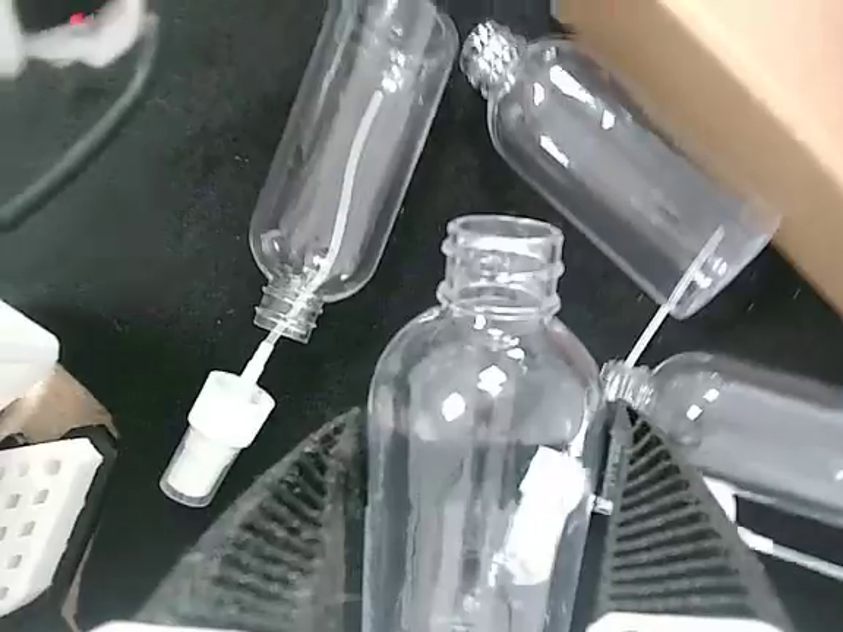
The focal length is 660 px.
### Need depth of the bottle located at column 564, row 128 from the camera. Answer in a sentence.
The distance between the lens and the bottle located at column 564, row 128 is 20.8 cm.

### From the image, estimate how long the bottle located at column 564, row 128 really is. Answer in a sentence.
At its longest, the bottle located at column 564, row 128 measures roughly 11.4 cm.

